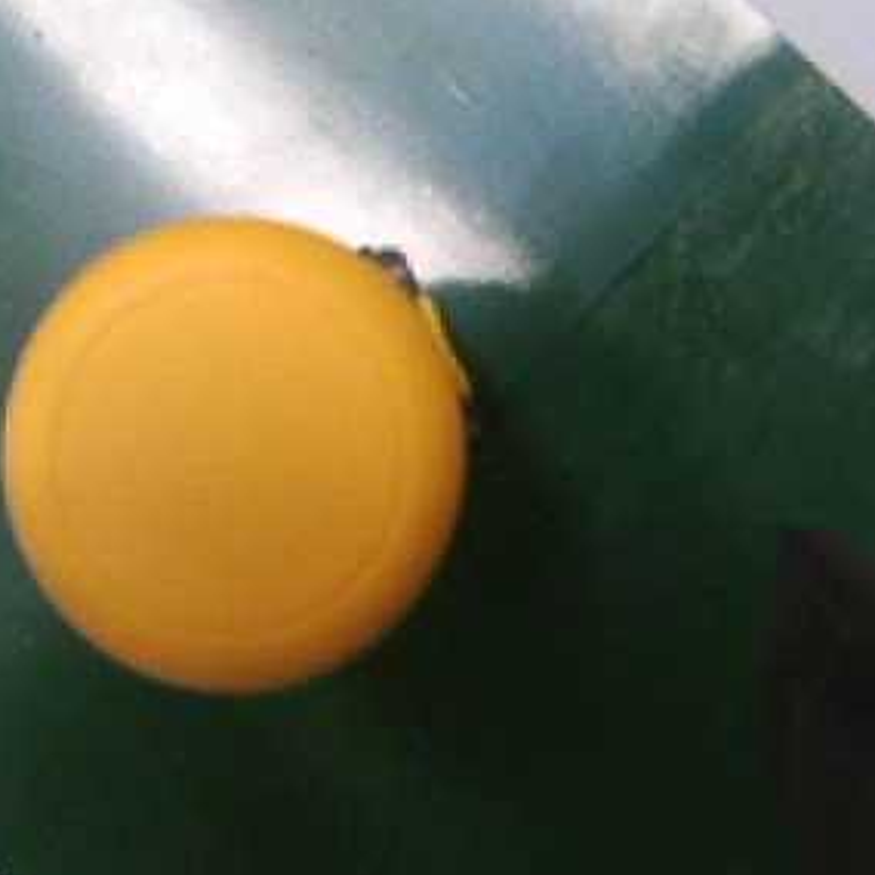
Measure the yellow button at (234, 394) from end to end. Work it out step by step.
Physical span ≈ 3.9 cm
Edges: (234, 220), (234, 688)
Span in pixels = 688 − 220 = 468 px
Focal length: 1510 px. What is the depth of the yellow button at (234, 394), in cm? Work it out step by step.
Distance = focal length × physical span / span in pixels = 1510 × 3.9 / 468 = 12.6 cm
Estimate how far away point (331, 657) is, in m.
0.125
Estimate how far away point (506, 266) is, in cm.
19.7
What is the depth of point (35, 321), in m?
0.200
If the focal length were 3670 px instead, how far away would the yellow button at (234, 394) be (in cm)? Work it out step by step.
Distance = focal length × physical span / span in pixels = 3670 × 3.9 / 468 = 30.6 cm
